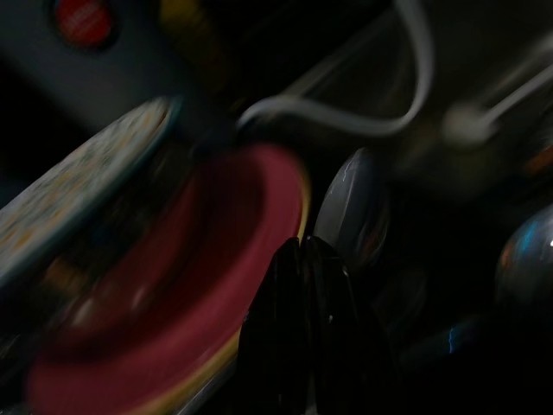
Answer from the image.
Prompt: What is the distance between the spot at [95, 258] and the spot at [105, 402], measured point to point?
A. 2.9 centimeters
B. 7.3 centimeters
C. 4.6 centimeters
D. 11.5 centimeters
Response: B.

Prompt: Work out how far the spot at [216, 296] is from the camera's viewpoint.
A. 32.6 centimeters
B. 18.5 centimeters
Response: B.

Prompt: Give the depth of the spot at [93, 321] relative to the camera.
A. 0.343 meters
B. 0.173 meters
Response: B.

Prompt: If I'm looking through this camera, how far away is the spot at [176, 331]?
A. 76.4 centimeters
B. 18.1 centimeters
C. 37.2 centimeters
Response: B.

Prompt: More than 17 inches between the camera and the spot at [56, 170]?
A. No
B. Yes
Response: A.

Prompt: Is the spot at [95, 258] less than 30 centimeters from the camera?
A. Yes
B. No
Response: A.

